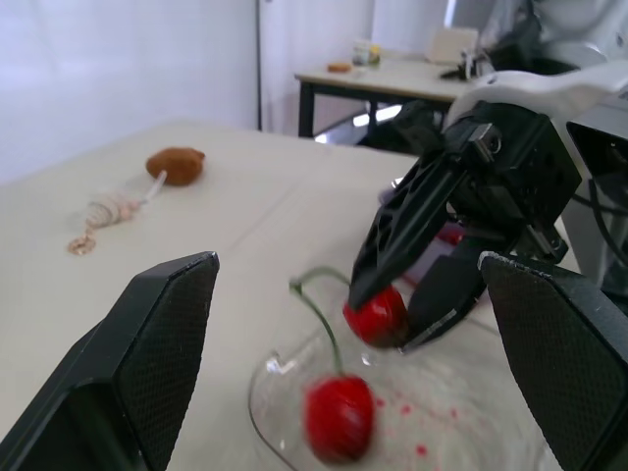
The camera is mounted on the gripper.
Query: Work out how far the point at x=207, y=280 is from the camera's viewpoint. Report lengths in m. Digits only.
Result: 0.093
Query: What depth does the camera see the point at x=87, y=203 at in m? Digits only.
Result: 0.483
Query: delta depth the point at x=529, y=310 vs the point at x=113, y=397 in m? Digits only.
Result: 0.024
